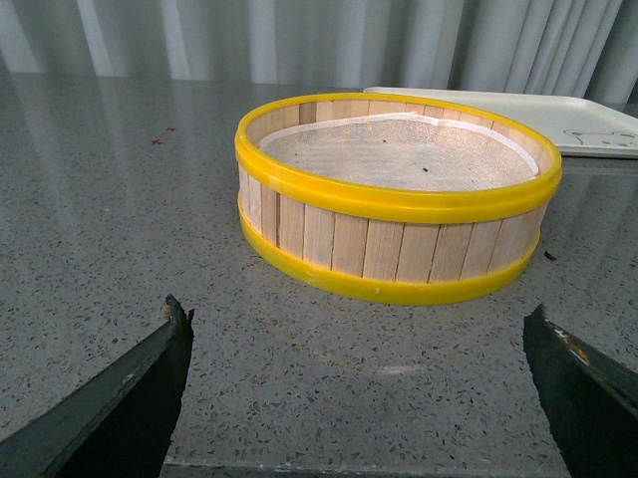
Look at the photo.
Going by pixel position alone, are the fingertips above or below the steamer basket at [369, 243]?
below
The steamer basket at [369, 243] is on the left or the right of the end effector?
right
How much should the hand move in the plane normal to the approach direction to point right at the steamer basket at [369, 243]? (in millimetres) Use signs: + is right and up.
(17, -33)
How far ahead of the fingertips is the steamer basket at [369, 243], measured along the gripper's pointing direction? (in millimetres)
102
